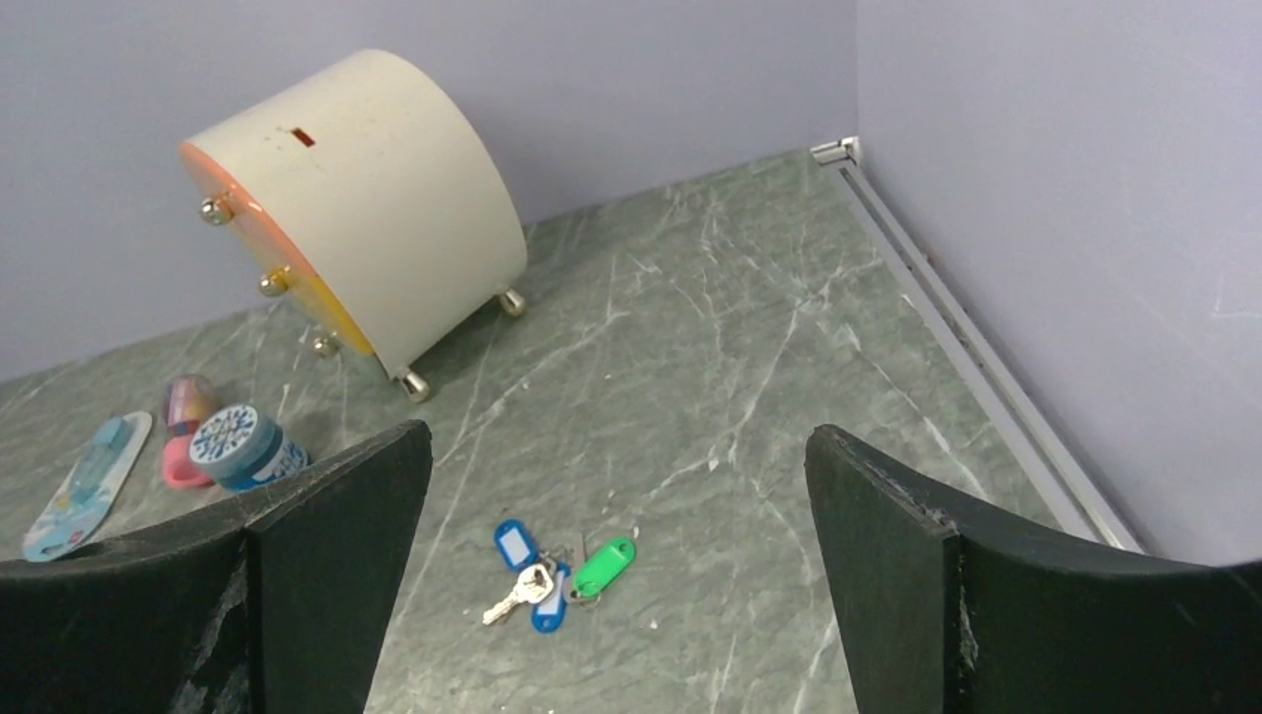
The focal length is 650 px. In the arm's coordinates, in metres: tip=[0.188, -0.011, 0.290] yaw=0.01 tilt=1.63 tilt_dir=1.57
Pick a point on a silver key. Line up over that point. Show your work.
Silver key: at (518, 594)
Where the gripper would land: below the picture
Error right in the picture ≈ -0.155 m
Error up in the picture ≈ 0.095 m
Picture right, in the arm's axes = (cos(yaw), sin(yaw)) = (cos(0.01), sin(0.01)) = (1.000, 0.010)
Picture up, in the arm's axes = (-sin(yaw), cos(yaw)) = (-0.010, 1.000)
Move = error right * picture right + error up * picture up = -0.155 * (1.000, 0.010) + 0.095 * (-0.010, 1.000) = (-0.156, 0.093) m
New position = tip + move = (0.188, -0.011) + (-0.156, 0.093) = (0.032, 0.082) m
Distance to move = sqrt((-0.156)^2 + 0.093^2) = 0.182 m
Already lined up (within 0.02 m)? 0.182 >= 0.02, so no
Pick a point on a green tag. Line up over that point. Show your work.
Green tag: at (606, 565)
Where the gripper would land: below the picture
Error right in the picture ≈ -0.094 m
Error up in the picture ≈ 0.109 m
Picture right, in the arm's axes = (cos(yaw), sin(yaw)) = (cos(0.01), sin(0.01)) = (1.000, 0.010)
Picture up, in the arm's axes = (-sin(yaw), cos(yaw)) = (-0.010, 1.000)
Move = error right * picture right + error up * picture up = -0.094 * (1.000, 0.010) + 0.109 * (-0.010, 1.000) = (-0.095, 0.108) m
New position = tip + move = (0.188, -0.011) + (-0.095, 0.108) = (0.093, 0.097) m
Distance to move = sqrt((-0.095)^2 + 0.108^2) = 0.144 m
Already lined up (within 0.02 m)? 0.144 >= 0.02, so no
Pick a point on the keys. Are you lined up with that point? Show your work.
Keys: at (555, 571)
Where the gripper would land: below the picture
Error right in the picture ≈ -0.130 m
Error up in the picture ≈ 0.108 m
Picture right, in the arm's axes = (cos(yaw), sin(yaw)) = (cos(0.01), sin(0.01)) = (1.000, 0.010)
Picture up, in the arm's axes = (-sin(yaw), cos(yaw)) = (-0.010, 1.000)
Move = error right * picture right + error up * picture up = -0.130 * (1.000, 0.010) + 0.108 * (-0.010, 1.000) = (-0.131, 0.107) m
New position = tip + move = (0.188, -0.011) + (-0.131, 0.107) = (0.057, 0.096) m
Distance to move = sqrt((-0.131)^2 + 0.107^2) = 0.169 m
Lined up (within 0.02 m)? 0.169 >= 0.02, so no
